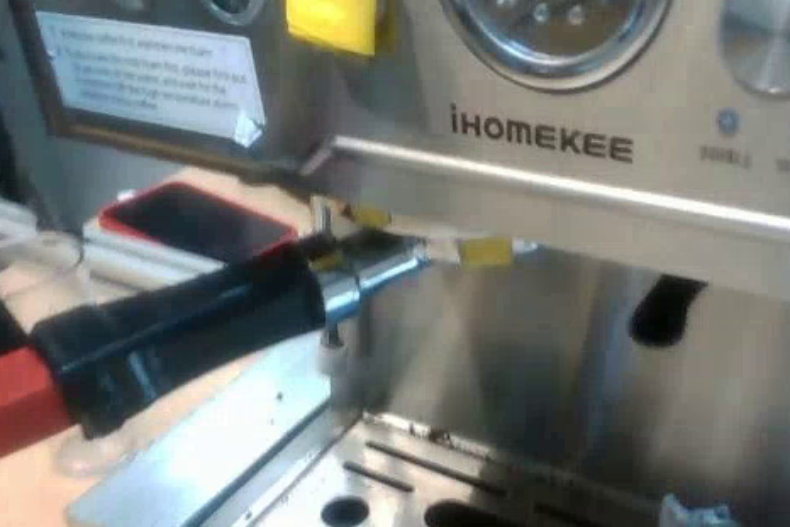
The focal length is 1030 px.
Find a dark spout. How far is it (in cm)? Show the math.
Pixel: (660, 310)
Edges: (642, 299), (687, 320)
Size in pixels = √((687 − 642)² + (320 − 299)²) = 50 px
True size ≈ 1.3 cm
Distance from the camera = focal length × true size ÷ size in pixels = 1030 × 1.3 ÷ 50 = 26.8 cm
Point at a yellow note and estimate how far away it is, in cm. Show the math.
Pixel: (329, 5)
Edges: (285, 14), (377, 14)
Size in pixels = 377 − 285 = 92 px
True size ≈ 2.0 cm
Distance from the camera = focal length × true size ÷ size in pixels = 1030 × 2.0 ÷ 92 = 22.4 cm
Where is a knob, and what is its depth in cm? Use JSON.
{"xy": [778, 31], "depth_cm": 17.1}
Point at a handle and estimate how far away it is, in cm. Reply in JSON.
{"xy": [185, 336], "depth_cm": 27.9}
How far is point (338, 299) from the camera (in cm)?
30.5
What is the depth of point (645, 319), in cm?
26.9
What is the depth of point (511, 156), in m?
0.211
